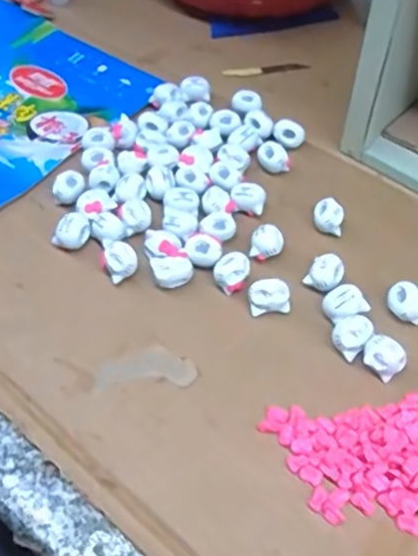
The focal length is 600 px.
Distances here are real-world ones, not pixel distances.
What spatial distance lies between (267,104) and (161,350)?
0.272 metres

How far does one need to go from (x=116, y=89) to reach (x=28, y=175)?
0.127 metres

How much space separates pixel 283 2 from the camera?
1.871 ft

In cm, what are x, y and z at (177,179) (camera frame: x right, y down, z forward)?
(-2.4, -7.4, 44.6)

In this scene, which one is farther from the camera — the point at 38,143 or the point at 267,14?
the point at 267,14

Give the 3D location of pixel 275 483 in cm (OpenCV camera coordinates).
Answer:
(3.6, 11.0, 33.0)

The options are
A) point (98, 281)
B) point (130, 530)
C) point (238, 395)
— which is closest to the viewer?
point (130, 530)

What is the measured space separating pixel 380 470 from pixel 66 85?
406 millimetres

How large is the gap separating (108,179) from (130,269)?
8.2cm

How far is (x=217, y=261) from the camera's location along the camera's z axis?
0.400 m

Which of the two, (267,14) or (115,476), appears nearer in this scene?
(115,476)

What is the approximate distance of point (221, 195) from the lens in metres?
0.434

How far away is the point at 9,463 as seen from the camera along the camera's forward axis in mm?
343

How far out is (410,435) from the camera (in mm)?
337

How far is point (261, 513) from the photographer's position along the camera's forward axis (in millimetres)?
322

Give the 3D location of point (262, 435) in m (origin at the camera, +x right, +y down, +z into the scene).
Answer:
(0.030, 0.089, 0.344)

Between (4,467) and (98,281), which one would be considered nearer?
(4,467)

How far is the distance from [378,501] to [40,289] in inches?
9.72

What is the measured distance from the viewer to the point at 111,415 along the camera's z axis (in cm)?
35.4

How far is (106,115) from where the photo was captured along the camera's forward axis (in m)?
0.501

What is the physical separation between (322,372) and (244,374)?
47 millimetres

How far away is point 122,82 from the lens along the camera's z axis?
53.3 cm

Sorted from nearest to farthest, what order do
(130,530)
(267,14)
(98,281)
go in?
(130,530), (98,281), (267,14)
